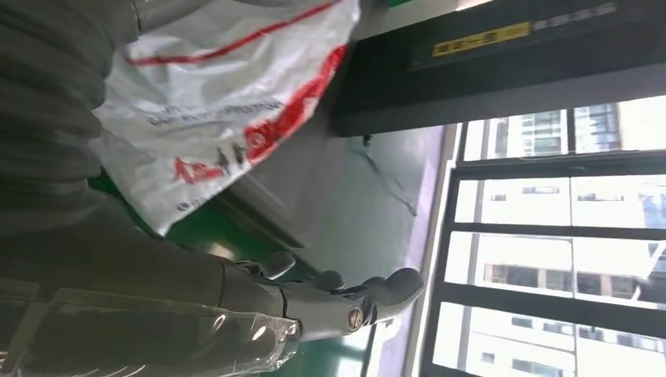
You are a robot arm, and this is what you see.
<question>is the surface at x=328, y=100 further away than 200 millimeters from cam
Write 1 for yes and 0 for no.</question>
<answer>1</answer>
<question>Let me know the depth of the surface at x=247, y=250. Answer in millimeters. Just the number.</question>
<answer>380</answer>
